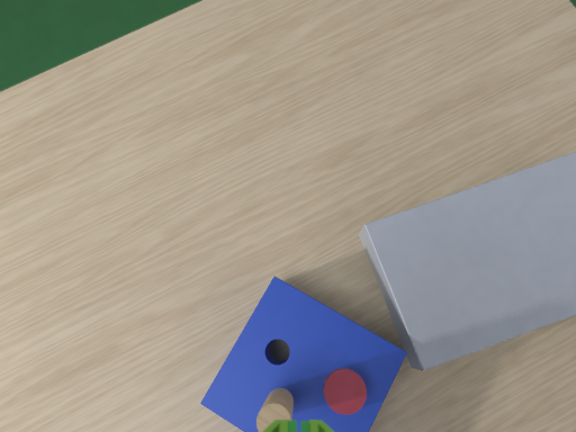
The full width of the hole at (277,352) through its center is 0.6 inches.
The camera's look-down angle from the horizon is 75°.
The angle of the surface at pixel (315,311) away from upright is 90°.
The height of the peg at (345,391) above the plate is 0.4 inches.
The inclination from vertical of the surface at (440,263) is 90°.
